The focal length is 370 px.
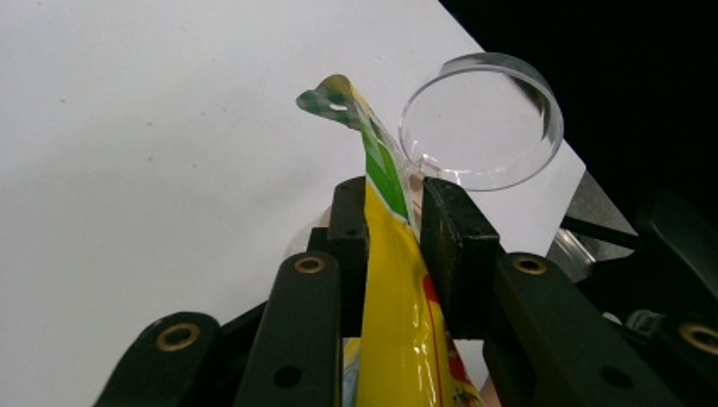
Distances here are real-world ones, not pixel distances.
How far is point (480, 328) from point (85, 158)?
263 mm

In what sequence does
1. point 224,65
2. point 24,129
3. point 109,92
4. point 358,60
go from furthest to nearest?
point 358,60 → point 224,65 → point 109,92 → point 24,129

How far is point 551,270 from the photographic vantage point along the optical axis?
0.073m

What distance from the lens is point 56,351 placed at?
0.204 m

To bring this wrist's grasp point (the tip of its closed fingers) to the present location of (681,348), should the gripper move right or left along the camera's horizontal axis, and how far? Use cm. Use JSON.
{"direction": "right", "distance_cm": 4.6}

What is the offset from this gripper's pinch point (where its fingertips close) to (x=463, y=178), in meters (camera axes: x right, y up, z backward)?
(0.051, 0.016, -0.103)

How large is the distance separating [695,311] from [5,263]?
0.606 metres

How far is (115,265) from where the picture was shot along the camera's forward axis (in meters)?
0.228

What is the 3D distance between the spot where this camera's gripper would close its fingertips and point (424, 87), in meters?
0.088

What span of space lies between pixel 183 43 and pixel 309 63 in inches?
4.10

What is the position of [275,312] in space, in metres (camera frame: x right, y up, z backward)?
(-0.014, -0.018, -0.062)

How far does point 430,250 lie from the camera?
0.095 m

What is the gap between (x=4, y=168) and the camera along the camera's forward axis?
8.60 inches

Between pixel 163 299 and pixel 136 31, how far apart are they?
201mm

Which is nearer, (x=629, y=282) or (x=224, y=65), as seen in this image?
(x=224, y=65)

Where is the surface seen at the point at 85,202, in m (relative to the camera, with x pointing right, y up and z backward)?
(-0.173, 0.001, -0.231)

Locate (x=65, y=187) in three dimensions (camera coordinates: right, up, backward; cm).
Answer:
(-18.4, 1.0, -22.8)

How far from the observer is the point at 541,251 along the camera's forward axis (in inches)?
15.33

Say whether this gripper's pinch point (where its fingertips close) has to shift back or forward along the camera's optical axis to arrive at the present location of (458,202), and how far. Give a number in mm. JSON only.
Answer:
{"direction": "back", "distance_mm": 18}

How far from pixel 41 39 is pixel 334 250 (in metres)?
0.293

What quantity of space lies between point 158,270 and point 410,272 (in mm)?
206

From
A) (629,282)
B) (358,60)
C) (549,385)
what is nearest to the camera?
(549,385)

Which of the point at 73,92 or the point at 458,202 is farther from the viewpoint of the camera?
the point at 73,92

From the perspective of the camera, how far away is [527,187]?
0.409m

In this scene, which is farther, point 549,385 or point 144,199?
point 144,199

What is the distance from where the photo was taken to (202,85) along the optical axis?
28.6 cm

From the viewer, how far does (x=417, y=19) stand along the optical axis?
16.39 inches
